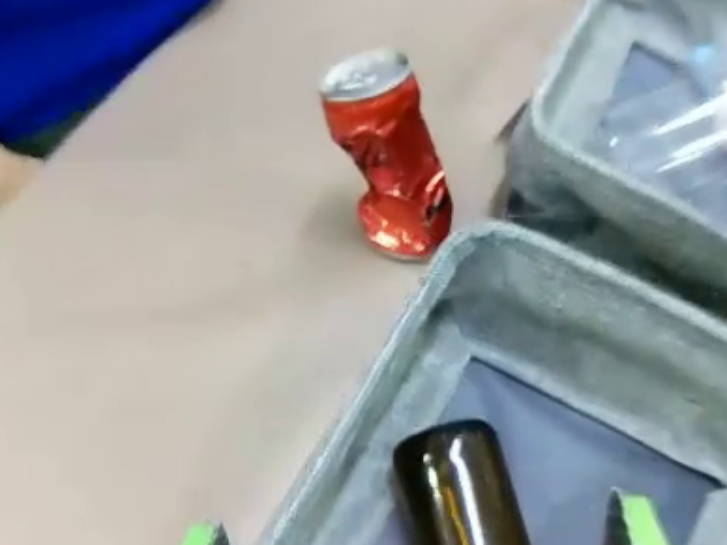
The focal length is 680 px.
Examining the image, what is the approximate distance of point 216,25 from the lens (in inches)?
21.92

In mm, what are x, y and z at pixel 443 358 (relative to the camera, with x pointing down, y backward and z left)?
(46, -367, -44)

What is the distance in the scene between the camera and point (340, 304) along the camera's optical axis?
1.333 ft

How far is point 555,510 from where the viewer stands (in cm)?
33.1

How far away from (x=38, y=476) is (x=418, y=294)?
0.782 ft

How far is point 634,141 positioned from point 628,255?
0.379 feet

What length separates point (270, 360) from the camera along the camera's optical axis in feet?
1.269

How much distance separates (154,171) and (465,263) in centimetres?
24.4

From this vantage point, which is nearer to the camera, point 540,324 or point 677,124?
point 540,324

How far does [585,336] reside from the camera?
1.132ft

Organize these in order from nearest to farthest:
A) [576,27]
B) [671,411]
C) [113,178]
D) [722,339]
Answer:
1. [722,339]
2. [671,411]
3. [576,27]
4. [113,178]

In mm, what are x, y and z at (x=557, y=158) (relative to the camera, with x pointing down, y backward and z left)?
(-62, -353, -104)

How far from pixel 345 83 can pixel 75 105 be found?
331 millimetres

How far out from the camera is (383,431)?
344mm

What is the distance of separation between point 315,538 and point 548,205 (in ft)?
0.782

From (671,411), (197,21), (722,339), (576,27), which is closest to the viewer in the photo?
(722,339)

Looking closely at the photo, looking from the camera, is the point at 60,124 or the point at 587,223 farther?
the point at 60,124

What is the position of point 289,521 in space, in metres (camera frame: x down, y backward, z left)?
(0.105, -0.274, 0.031)

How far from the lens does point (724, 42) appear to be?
491mm

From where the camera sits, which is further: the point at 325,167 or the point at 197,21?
the point at 197,21

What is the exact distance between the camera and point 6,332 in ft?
1.299

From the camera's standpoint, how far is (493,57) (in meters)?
0.531

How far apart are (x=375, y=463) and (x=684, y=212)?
0.682 ft
